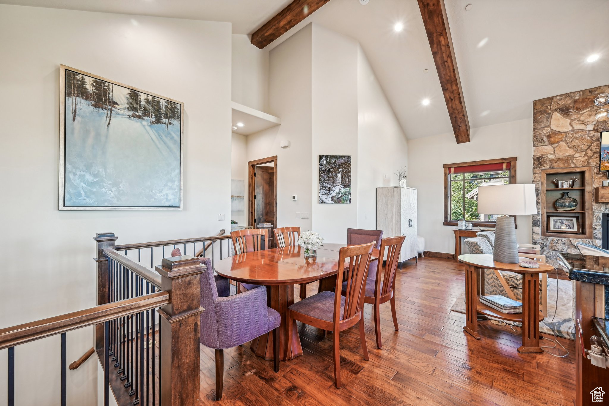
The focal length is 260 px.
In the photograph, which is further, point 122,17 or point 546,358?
point 122,17

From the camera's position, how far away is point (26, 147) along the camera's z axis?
7.36 feet

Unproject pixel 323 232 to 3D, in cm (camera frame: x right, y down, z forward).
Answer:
(35, 53, 464)

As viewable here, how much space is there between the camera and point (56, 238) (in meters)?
2.36

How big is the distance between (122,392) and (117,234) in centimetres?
160

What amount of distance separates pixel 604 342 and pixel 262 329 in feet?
5.46

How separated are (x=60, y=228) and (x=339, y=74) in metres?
4.53

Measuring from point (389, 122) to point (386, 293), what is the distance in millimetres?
4467

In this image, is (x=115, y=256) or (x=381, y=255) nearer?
(x=115, y=256)

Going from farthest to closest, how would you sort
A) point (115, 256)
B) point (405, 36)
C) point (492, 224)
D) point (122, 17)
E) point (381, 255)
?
point (492, 224) > point (405, 36) > point (122, 17) > point (381, 255) > point (115, 256)

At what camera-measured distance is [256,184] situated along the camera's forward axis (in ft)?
19.2

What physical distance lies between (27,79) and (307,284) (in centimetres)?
385

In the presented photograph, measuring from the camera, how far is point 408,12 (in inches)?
157

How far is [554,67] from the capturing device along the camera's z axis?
4.27m

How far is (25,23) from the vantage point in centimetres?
229

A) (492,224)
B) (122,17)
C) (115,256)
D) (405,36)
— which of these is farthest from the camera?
(492,224)

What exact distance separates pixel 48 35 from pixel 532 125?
735 centimetres

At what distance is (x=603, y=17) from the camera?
139 inches

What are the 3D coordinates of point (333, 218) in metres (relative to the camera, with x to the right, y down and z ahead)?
(0.52, 0.29, 4.67)

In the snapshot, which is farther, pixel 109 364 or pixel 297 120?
pixel 297 120

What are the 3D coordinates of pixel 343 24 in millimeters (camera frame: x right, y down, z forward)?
(670, -3109, 4469)

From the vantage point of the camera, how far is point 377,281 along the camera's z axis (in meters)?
2.20

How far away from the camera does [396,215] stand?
5.04 metres
